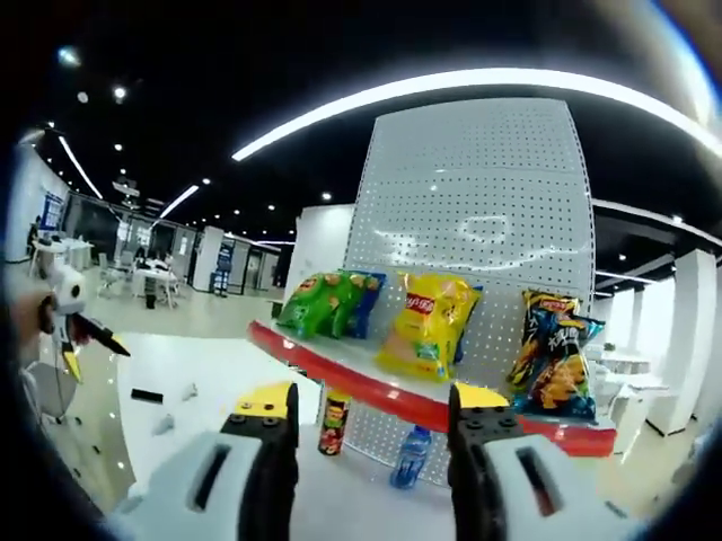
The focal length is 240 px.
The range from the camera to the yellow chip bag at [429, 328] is 34.3cm.
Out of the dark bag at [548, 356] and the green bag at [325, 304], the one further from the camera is the green bag.
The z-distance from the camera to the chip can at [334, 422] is 52.7cm.
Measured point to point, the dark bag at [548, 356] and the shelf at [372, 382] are 25.3cm apart.
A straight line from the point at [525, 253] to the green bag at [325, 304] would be 47.2cm long.
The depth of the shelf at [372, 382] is 30.1cm.
